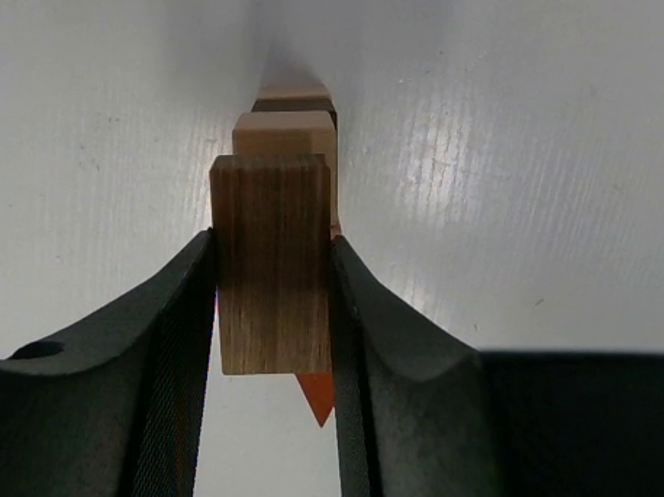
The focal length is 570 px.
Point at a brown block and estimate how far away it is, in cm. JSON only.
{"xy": [270, 199], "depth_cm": 14.4}
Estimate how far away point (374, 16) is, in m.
0.240
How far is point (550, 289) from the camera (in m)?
0.276
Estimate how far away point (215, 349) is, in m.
0.280
